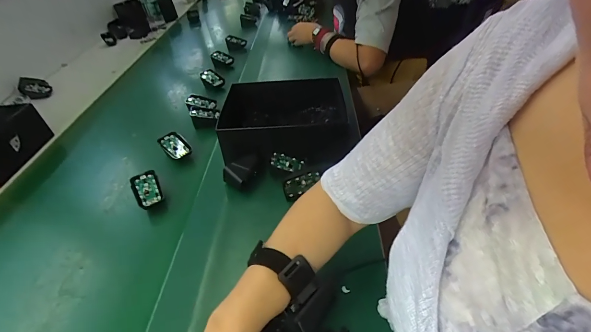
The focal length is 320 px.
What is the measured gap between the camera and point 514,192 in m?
0.187

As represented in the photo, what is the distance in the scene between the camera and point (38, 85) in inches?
34.40

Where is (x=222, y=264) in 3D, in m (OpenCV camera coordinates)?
(-0.102, 0.138, 0.455)

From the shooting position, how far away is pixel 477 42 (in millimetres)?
238

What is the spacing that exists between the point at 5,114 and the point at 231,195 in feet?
1.599

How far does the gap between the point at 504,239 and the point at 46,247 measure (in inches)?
31.41

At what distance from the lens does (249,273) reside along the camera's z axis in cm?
33.3

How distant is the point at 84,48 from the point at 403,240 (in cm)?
120.3

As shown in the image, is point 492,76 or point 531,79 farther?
point 492,76

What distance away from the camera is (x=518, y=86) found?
0.635 feet

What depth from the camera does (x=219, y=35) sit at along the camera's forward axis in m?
1.240

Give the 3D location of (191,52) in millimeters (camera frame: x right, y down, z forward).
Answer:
(-350, -384, 1094)

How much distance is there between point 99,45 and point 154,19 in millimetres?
214

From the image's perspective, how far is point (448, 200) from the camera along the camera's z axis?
212mm

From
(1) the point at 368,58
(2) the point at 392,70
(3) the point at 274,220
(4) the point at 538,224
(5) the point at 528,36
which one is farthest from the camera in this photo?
(2) the point at 392,70

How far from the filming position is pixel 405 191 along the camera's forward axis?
310 mm

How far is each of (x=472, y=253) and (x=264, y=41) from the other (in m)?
0.986

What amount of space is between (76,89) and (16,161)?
554mm

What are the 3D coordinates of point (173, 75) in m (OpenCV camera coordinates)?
(-0.378, -0.280, 1.005)

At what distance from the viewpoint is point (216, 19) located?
132.4 centimetres

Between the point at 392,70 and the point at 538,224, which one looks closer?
the point at 538,224

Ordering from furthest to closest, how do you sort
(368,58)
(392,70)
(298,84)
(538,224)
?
(392,70)
(368,58)
(298,84)
(538,224)

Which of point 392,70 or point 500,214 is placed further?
point 392,70
